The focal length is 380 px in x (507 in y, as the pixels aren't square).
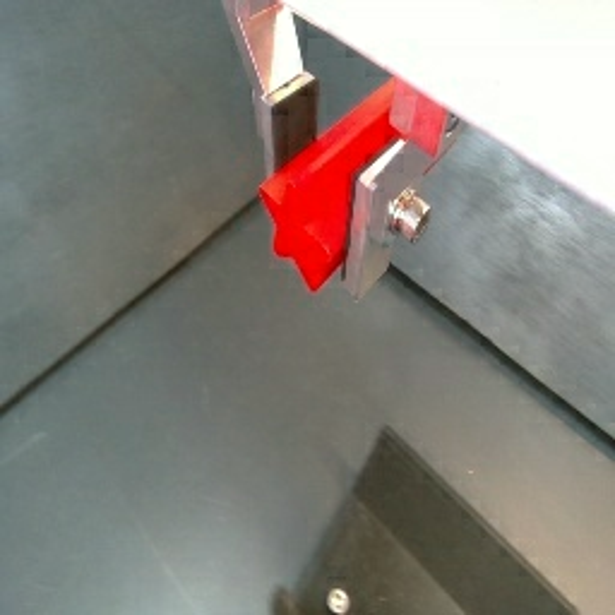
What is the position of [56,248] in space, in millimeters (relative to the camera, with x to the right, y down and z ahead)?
(-181, -34, 277)

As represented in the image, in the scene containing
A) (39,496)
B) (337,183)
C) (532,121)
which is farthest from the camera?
(39,496)

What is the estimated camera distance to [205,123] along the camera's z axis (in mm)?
344

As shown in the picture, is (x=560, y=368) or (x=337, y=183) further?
(x=560, y=368)

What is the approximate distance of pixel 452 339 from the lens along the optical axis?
317 mm

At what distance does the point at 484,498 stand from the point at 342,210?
0.666 feet

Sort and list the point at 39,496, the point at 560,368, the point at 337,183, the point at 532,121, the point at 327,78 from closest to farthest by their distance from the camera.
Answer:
the point at 532,121 → the point at 337,183 → the point at 39,496 → the point at 560,368 → the point at 327,78

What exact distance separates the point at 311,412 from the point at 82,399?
0.547 feet

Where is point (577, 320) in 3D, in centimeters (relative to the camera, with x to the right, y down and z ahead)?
(20.8, 0.6, 28.0)

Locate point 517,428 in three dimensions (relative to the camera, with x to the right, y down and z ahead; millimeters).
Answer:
(163, 67, 279)

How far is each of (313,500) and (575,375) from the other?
208mm

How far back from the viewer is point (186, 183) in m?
0.334

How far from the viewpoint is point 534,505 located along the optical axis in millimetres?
252

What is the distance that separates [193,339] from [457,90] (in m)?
0.264

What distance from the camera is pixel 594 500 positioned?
0.256 m

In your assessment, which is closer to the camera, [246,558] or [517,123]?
[517,123]

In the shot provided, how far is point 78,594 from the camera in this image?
8.45 inches

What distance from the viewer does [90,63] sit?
28.9 cm

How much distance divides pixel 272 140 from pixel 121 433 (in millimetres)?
205

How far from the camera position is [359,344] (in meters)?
0.309

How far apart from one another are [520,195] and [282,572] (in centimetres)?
27.4

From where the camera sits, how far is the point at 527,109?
6.3 centimetres

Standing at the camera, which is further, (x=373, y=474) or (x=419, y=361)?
(x=419, y=361)
